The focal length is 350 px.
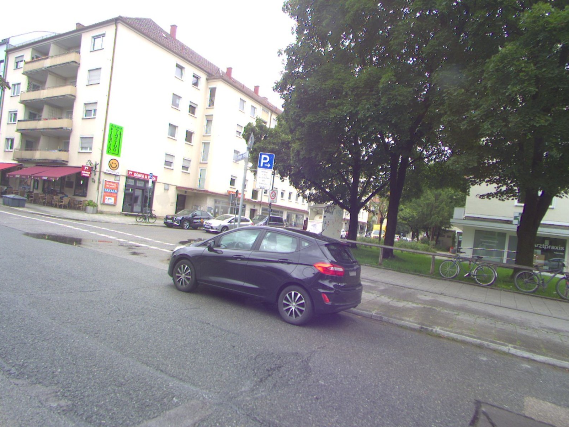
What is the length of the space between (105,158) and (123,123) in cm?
323

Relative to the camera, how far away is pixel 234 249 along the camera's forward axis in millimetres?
6767

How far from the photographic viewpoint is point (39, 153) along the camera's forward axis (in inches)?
1291

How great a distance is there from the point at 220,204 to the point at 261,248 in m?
32.0

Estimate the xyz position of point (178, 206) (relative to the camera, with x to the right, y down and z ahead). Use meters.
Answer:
(-10.80, -0.65, 36.17)

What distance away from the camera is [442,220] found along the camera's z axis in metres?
37.8

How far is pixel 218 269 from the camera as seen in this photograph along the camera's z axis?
634 centimetres

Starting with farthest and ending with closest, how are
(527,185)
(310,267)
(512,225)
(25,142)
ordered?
(25,142)
(512,225)
(527,185)
(310,267)

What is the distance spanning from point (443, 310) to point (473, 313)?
0.67m

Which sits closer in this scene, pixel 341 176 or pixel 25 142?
pixel 341 176

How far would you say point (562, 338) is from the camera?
249 inches

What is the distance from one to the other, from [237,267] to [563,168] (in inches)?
479

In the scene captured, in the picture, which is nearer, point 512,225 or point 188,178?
point 512,225

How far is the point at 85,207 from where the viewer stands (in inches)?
1146

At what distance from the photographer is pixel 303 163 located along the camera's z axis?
1739cm

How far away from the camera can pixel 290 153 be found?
19.1 metres

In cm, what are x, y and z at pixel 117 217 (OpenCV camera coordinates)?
(-1259, 33, 2692)

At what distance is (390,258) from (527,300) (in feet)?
23.0

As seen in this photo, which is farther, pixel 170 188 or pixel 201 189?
pixel 201 189

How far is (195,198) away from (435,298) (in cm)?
3092

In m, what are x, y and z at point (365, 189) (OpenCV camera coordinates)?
(5.32, -1.52, 22.77)

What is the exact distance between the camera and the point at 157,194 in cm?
3269

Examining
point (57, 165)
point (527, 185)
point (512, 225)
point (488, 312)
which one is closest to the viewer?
point (488, 312)
